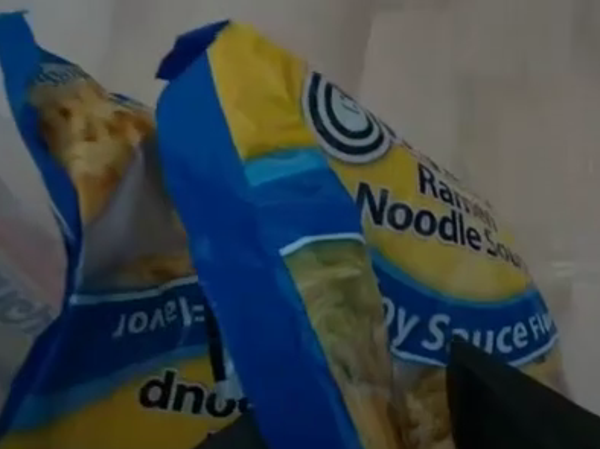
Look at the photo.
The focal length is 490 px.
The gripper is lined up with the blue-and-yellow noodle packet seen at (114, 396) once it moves 0.061 m to the left and 0.003 m down.
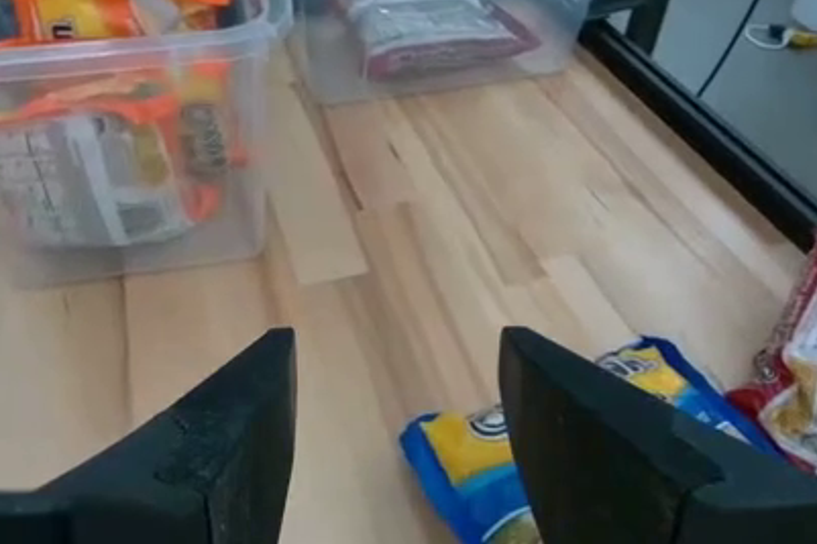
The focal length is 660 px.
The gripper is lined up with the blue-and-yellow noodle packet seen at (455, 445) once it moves 0.035 m to the right and 0.116 m down.
